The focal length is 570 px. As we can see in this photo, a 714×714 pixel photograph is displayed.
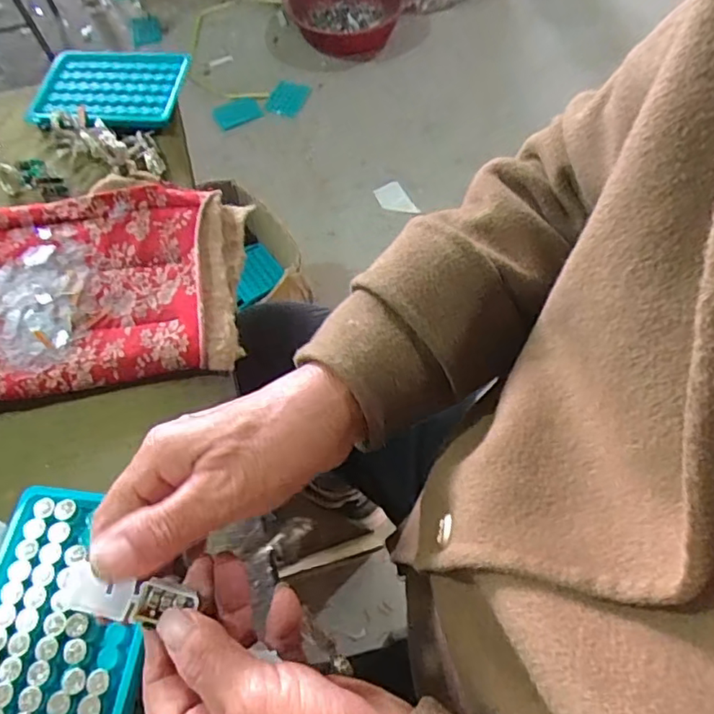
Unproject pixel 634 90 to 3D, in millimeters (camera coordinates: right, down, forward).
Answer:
(119, -114, 246)

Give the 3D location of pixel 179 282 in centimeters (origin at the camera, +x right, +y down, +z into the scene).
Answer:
(-12.6, -5.3, 41.0)

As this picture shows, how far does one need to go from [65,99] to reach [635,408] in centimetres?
54.4

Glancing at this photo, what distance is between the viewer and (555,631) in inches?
7.17

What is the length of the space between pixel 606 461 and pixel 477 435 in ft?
0.269

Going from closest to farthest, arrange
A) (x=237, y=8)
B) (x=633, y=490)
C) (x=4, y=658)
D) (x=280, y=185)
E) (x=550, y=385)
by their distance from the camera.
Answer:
(x=633, y=490), (x=550, y=385), (x=4, y=658), (x=280, y=185), (x=237, y=8)

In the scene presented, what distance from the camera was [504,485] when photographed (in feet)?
0.733

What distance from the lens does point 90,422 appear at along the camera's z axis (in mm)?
379

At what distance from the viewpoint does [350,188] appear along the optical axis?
1.479 m

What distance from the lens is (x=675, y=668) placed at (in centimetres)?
16.4

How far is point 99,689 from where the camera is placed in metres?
0.286

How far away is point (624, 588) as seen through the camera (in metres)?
0.183

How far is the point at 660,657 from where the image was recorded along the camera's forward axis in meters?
0.168

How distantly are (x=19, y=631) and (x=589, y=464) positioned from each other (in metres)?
0.295

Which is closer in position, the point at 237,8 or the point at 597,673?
the point at 597,673

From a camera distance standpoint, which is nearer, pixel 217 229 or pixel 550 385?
pixel 550 385

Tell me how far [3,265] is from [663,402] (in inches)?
17.15

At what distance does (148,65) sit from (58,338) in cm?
29.0

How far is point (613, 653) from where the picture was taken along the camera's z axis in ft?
0.563

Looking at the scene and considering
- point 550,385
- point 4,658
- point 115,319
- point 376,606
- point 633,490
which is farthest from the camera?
point 376,606

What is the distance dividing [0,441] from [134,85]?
339 mm

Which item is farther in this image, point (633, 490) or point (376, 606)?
point (376, 606)

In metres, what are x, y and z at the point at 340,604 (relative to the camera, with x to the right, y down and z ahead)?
(-0.028, 0.412, 0.958)
